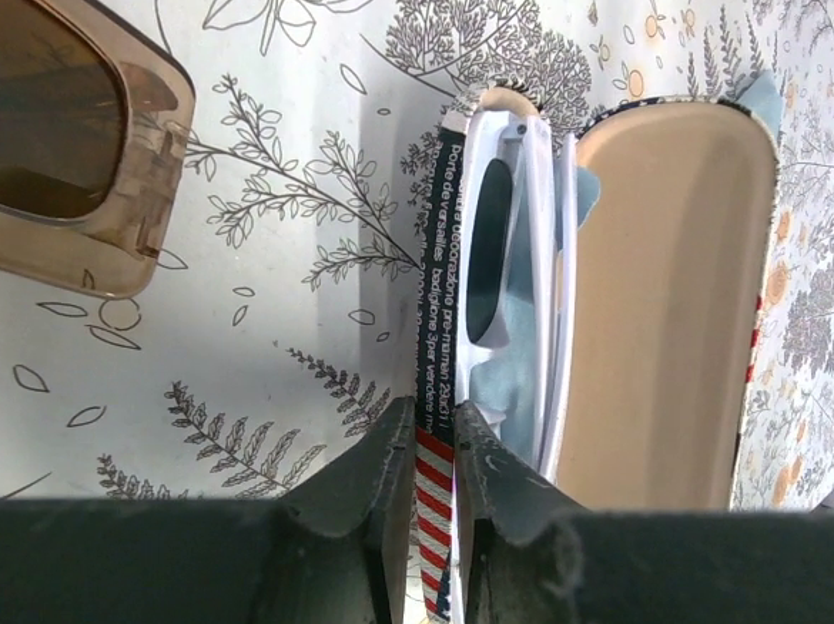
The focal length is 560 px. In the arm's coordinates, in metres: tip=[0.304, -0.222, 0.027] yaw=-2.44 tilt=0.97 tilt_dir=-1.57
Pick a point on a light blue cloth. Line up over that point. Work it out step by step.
Light blue cloth: at (502, 379)
Where the gripper would land: (391, 399)
Offset right in the image ≈ 0.015 m
Offset up in the image ≈ 0.010 m
Image right, in the arm's axes = (cos(yaw), sin(yaw)) = (cos(-2.44), sin(-2.44)) = (-0.764, -0.645)
Image up, in the arm's axes = (-sin(yaw), cos(yaw)) = (0.645, -0.764)
Move = offset right × image right + offset up × image up = 0.015 × (-0.764, -0.645) + 0.010 × (0.645, -0.764) = (-0.005, -0.017) m
Target = tip + move = (0.304, -0.222) + (-0.005, -0.017) = (0.299, -0.239) m
Distance to move = √((-0.005)² + (-0.017)²) = 0.018 m
Lined up to begin with (within 0.02 m)? 0.018 < 0.02, so yes
